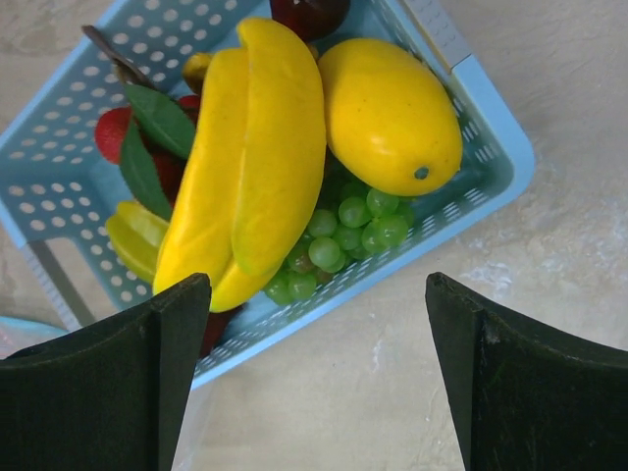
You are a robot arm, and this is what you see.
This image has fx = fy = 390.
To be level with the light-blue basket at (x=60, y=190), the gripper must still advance 13.9 cm.
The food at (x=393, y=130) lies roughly 7.9 cm from the fingertips.
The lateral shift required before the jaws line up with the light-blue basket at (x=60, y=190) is 20.5 cm to the left.
